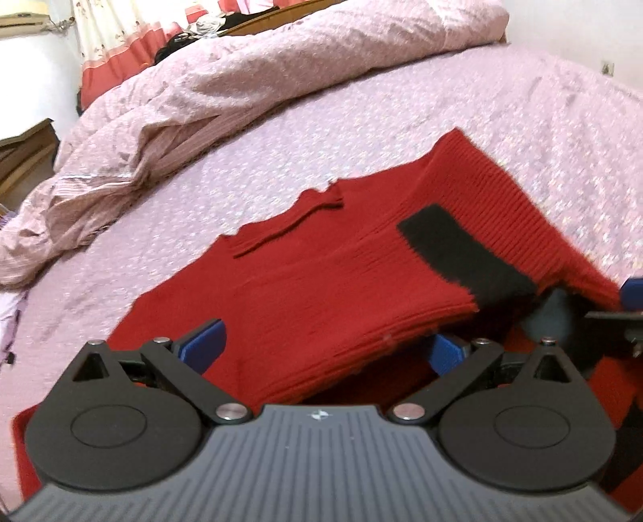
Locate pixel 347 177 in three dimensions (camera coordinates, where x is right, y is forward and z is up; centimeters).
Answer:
(3.0, 33.7, 8.6)

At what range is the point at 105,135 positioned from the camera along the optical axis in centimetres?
54.3

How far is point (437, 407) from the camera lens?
0.197ft

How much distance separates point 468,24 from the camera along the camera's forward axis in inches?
21.06

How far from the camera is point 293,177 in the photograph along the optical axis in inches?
14.90

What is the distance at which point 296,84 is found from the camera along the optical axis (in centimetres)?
55.7

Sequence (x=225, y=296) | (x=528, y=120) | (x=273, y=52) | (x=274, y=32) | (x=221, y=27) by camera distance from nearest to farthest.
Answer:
(x=225, y=296)
(x=528, y=120)
(x=273, y=52)
(x=274, y=32)
(x=221, y=27)

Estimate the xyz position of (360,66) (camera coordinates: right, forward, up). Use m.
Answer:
(0.086, 0.563, 0.406)

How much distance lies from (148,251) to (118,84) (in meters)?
2.352

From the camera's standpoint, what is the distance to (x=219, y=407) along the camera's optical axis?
60 mm

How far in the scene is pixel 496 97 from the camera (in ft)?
1.189

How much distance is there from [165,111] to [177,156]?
0.100 m

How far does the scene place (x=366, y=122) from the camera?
42.4cm

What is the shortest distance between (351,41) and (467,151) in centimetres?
47.1

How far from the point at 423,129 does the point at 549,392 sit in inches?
14.54

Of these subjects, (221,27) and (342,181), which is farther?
(221,27)

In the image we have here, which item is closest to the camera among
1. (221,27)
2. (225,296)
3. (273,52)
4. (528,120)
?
(225,296)

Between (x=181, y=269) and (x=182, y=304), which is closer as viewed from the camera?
(x=182, y=304)

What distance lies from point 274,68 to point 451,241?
1.732 ft

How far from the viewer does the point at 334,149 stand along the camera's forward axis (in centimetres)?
39.7

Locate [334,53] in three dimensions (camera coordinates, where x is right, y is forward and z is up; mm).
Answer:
(27, 528, 416)

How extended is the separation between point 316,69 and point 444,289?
570mm

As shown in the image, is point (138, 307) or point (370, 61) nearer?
point (138, 307)
